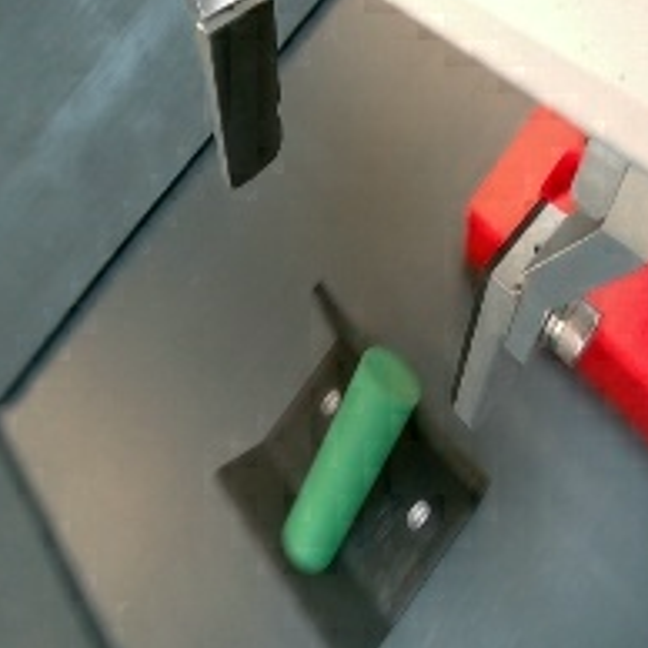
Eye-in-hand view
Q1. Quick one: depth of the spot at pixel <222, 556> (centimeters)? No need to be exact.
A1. 34 cm.

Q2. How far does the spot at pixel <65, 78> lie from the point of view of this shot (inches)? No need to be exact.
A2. 15 in.

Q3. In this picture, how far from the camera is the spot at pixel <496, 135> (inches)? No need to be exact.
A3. 15 in.

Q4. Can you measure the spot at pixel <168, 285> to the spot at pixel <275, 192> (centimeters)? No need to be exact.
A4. 10 cm.

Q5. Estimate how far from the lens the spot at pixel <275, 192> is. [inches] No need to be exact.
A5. 16 in.

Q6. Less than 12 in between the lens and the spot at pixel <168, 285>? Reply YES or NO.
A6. NO.

